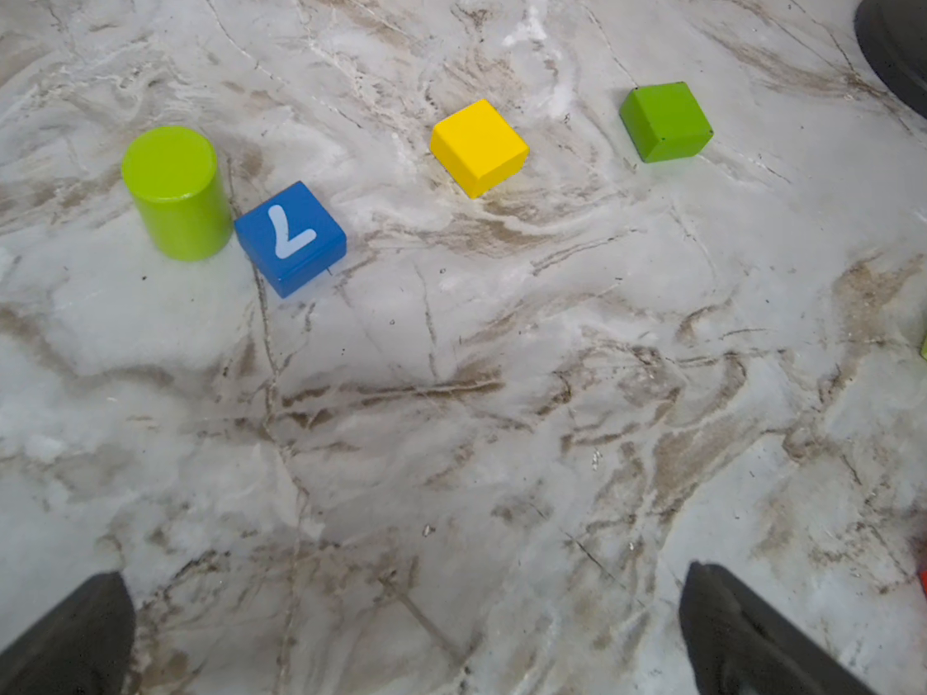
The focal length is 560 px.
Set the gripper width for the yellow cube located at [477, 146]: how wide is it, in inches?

about 1.3 in

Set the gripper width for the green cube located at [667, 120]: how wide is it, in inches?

about 1.3 in

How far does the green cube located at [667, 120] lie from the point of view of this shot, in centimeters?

about 25.1 cm

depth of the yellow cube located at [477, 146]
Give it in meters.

about 0.232 m

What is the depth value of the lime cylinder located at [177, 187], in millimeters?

about 180 mm

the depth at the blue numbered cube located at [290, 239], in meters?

about 0.202 m

